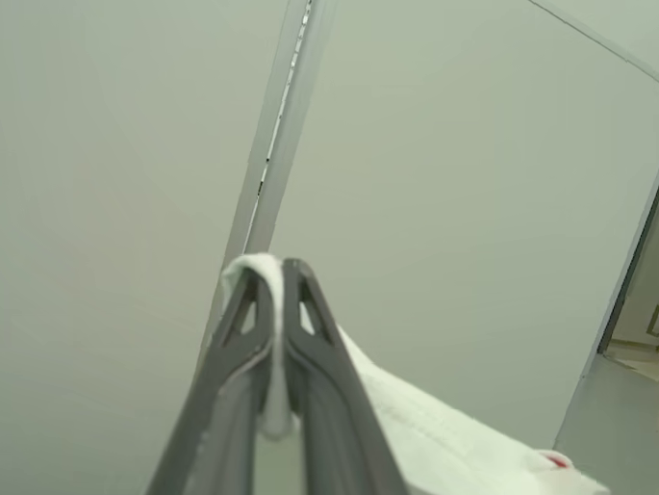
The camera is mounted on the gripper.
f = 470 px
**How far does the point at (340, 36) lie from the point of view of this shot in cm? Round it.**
Roughly 76 cm

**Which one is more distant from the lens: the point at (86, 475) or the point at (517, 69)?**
The point at (517, 69)

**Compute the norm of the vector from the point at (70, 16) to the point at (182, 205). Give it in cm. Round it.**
Roughly 29 cm

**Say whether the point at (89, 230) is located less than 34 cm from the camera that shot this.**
Nope

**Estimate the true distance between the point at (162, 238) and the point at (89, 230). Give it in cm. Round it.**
Roughly 11 cm

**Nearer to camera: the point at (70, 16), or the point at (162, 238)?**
The point at (70, 16)

